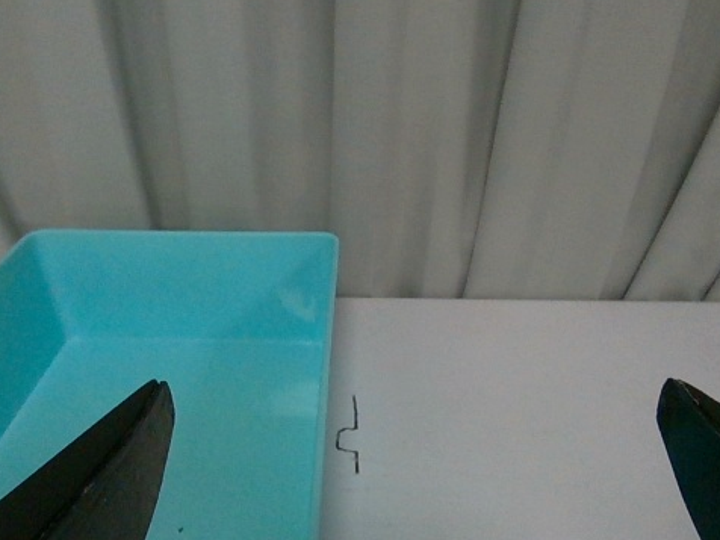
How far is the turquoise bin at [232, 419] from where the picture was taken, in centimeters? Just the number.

43.5

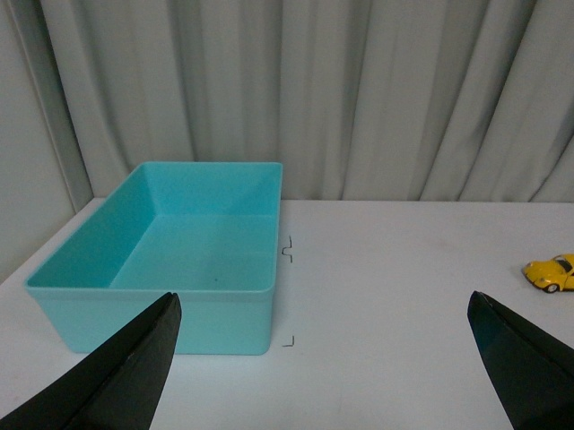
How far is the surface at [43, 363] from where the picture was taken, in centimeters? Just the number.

37.8

